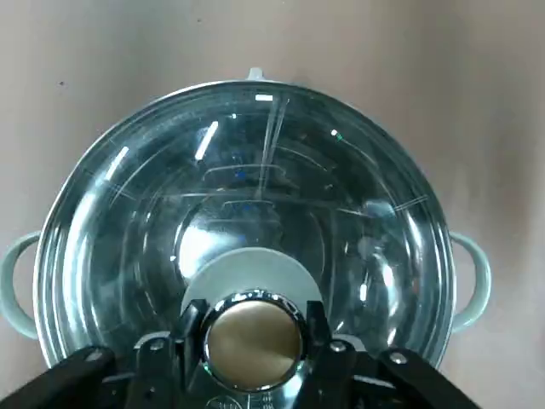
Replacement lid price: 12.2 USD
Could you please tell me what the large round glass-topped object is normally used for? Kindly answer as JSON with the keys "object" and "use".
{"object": "pot with a glass lid", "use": "cooking food"}
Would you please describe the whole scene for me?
A round pot with pale green side handles and a clear glass lid sits on a plain, brownish-beige surface, seen from above. Black gripper parts reach in from the bottom edge, close to the round metallic-topped knob on the lid.
From the camera, how far is the knob at column 254, row 336 in centimeters?
The knob at column 254, row 336 sits about 13.5 cm away.
What's the length of the vector from the knob at column 254, row 336 to the point at column 33, row 234 in centimeters?
I get 15.2 cm.
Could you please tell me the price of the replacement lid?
12.2 USD
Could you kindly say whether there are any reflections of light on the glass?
Yes, several bright reflections.
Report the depth value at the point at column 438, row 356. Give it in centimeters.
I'd estimate 20.5 cm.
How far away does the point at column 329, row 171 sit from the point where this was shot in centimeters?
The camera is 23.6 cm from the point at column 329, row 171.
